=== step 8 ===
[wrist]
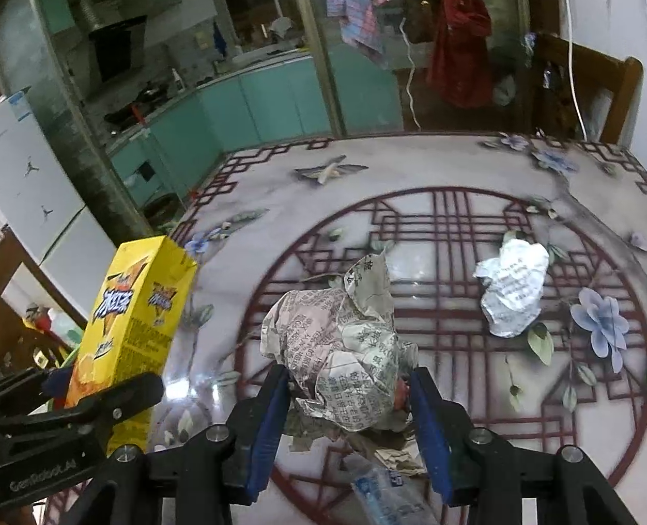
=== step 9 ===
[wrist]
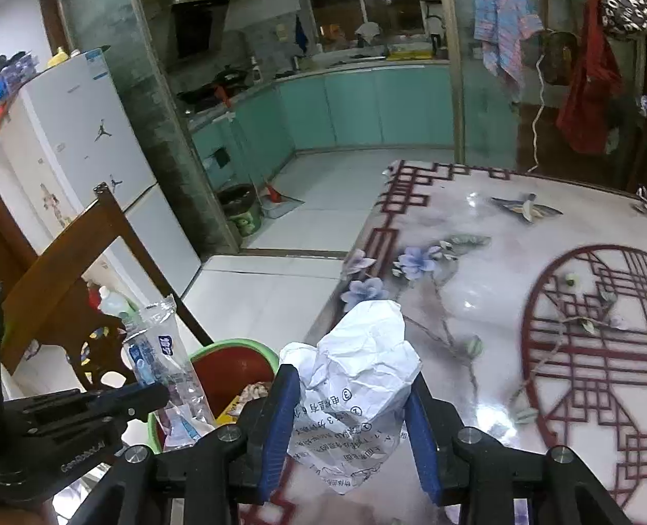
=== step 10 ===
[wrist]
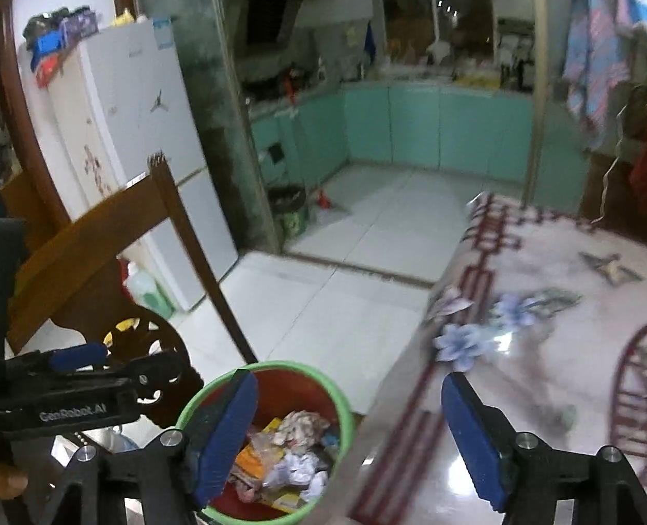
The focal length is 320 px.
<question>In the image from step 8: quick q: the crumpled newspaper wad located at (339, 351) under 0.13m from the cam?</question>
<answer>Yes.</answer>
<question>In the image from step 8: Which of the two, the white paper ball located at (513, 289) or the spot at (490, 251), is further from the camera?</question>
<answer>Farther: the spot at (490, 251)</answer>
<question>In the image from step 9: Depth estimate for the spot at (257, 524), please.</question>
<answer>Maybe 0.21m.</answer>
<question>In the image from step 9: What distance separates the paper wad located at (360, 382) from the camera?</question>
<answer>It's 0.11m away.</answer>
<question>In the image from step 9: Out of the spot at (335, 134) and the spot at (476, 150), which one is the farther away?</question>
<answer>I'd go with the spot at (335, 134).</answer>
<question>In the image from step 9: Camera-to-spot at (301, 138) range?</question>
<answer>Maybe 2.73m.</answer>
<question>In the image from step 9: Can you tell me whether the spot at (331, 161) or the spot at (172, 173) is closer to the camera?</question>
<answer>The spot at (172, 173) is in front.</answer>
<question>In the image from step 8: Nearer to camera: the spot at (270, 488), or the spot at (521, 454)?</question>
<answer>The spot at (521, 454) sits closer.</answer>
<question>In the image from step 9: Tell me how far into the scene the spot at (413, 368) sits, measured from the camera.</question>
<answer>About 0.11m from the camera.</answer>
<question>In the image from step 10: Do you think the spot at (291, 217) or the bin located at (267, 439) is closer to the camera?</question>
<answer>The bin located at (267, 439), it seems.</answer>
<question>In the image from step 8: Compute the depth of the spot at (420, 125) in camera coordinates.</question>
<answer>Its depth is about 0.98m.</answer>
